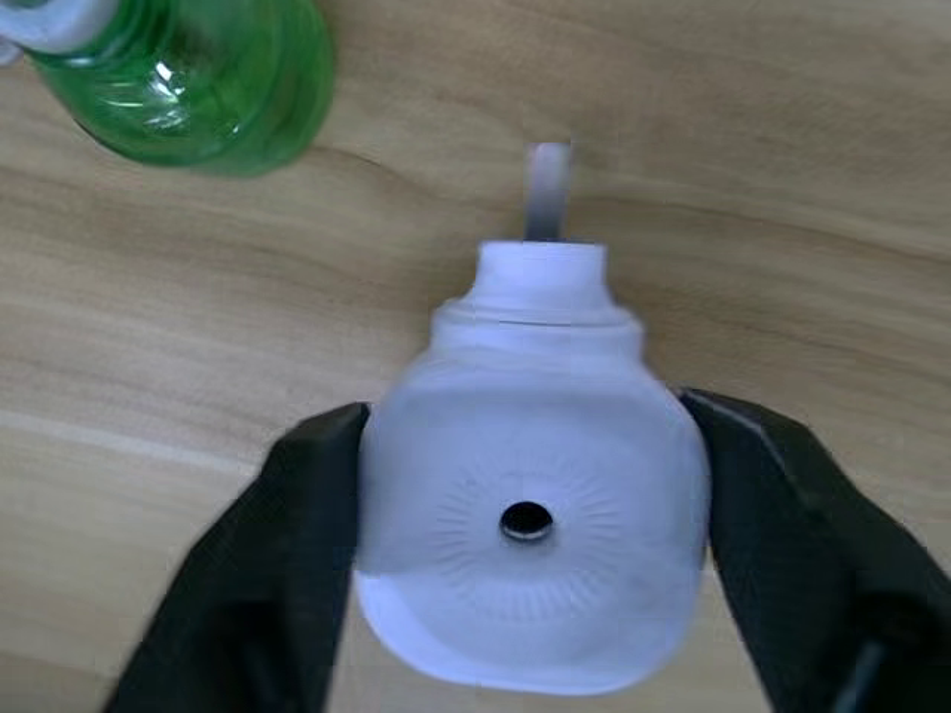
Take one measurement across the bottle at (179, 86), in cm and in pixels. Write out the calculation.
Physical size ≈ 4.7 cm
Edge pixels: (49, 86), (330, 86)
Apparent size = 330 − 49 = 281 px
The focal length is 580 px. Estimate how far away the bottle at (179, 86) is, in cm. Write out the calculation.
Distance = focal length × physical size / apparent size = 580 × 4.7 / 281 = 9.7 cm
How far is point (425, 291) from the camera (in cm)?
12.3
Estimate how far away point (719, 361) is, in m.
0.12
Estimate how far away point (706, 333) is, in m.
0.12
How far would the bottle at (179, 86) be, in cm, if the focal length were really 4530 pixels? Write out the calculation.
Distance = focal length × physical size / apparent size = 4530 × 4.7 / 281 = 75.8 cm
